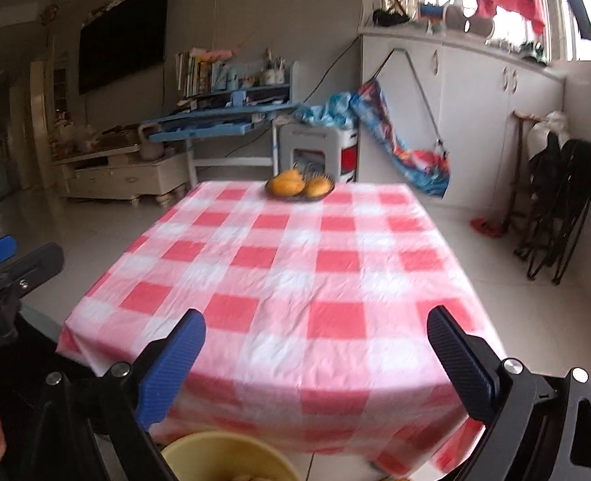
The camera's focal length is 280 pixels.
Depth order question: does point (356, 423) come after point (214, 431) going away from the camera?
nope
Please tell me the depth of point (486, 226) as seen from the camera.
122.8 centimetres
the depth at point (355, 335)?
24.0 centimetres
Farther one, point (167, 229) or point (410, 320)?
point (167, 229)
